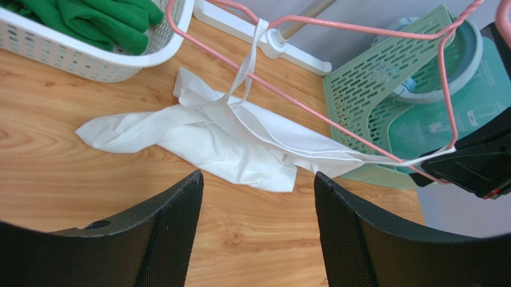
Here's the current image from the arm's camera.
The white perforated plastic basket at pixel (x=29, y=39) lies roughly 0.245 meters from the fingertips.
To be level with the green ribbed cloth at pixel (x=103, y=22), the gripper must still advance 0.188 meters.
The green ribbed cloth lies to the gripper's left.
